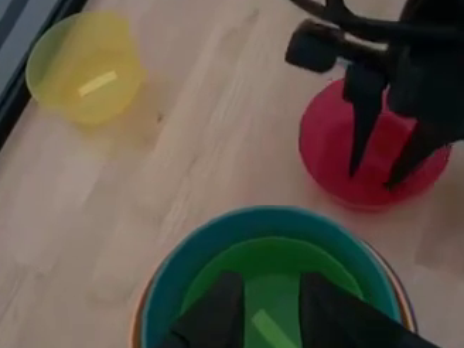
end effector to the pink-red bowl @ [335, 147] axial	30.4 centimeters
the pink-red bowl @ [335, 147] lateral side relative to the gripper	right
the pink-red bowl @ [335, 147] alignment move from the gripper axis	right 7.9 centimeters and down 2.7 centimeters
